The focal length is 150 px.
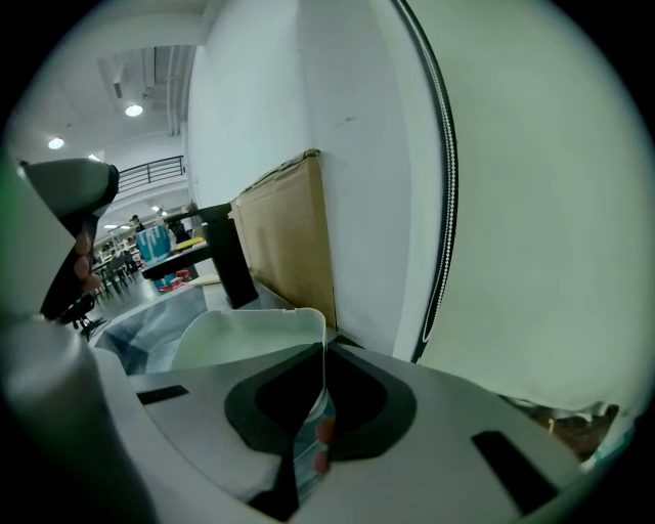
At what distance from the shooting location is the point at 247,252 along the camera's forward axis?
41.7cm

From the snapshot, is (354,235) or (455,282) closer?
(354,235)

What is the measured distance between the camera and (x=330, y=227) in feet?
0.551

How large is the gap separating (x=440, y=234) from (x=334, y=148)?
239 mm

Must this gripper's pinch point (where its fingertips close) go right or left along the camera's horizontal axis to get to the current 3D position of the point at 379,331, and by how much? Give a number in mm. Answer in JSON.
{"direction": "right", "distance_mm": 70}

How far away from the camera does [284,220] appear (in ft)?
0.697

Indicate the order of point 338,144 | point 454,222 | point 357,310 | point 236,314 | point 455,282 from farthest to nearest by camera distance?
point 455,282
point 454,222
point 357,310
point 236,314
point 338,144

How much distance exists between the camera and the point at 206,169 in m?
0.739

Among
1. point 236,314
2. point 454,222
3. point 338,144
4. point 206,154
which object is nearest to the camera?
point 338,144

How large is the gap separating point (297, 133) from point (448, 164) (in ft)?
0.804

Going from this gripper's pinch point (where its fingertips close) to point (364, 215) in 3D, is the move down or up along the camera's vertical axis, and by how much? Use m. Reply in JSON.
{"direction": "up", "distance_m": 0.095}

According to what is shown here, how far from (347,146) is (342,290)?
15.6 centimetres

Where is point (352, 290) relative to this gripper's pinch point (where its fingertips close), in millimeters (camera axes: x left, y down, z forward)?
(-37, -19, 72)

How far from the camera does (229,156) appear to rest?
15.21 inches

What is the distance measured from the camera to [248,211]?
1.021 ft

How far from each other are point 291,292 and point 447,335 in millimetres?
377

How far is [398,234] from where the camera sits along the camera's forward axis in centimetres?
11.9

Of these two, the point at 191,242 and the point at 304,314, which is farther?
the point at 191,242

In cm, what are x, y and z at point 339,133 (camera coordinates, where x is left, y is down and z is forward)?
(-1.1, -11.8, 11.8)

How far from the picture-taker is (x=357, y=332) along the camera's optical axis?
200 mm

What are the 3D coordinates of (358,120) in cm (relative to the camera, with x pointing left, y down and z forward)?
(-2.7, -11.9, 10.1)

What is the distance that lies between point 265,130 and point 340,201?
0.708 feet

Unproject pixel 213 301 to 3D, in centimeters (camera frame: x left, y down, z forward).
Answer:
(23.5, 8.3, 27.3)

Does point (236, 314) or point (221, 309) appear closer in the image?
point (236, 314)

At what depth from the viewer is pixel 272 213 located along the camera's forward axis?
230 millimetres

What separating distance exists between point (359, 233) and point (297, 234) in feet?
0.296

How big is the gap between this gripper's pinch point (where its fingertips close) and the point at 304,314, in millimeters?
37
